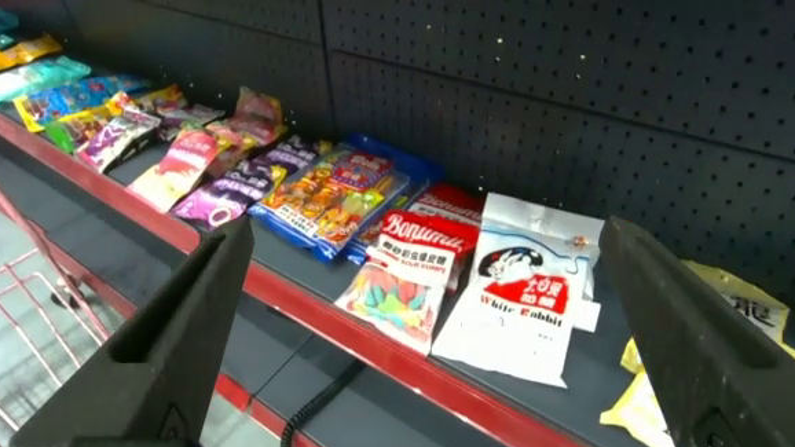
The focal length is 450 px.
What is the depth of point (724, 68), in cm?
44.6
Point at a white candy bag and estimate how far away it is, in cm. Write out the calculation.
Position in the image: (505, 334)
Opposite edges: (471, 273), (579, 306)
Size in the image = √((579 - 471)² + (306 - 273)²) = 113 px
True size ≈ 12.1 cm
Depth = focal length · true size / size in the image = 450 · 12.1 / 113 = 48.2 cm
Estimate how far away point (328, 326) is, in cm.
56.0
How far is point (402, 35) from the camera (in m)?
0.618
